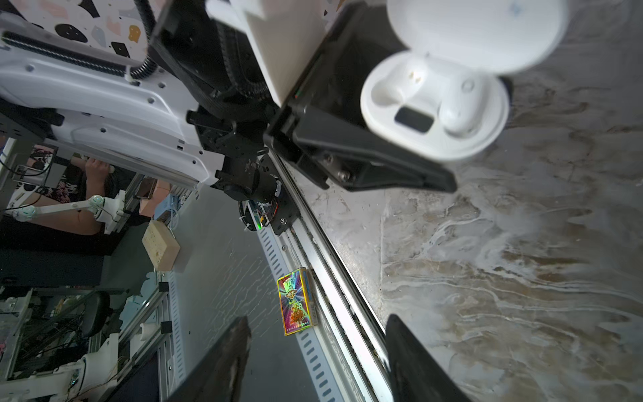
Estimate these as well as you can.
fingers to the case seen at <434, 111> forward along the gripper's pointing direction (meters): 0.037
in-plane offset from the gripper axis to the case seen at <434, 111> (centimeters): right by 5.1 and up by 7.6
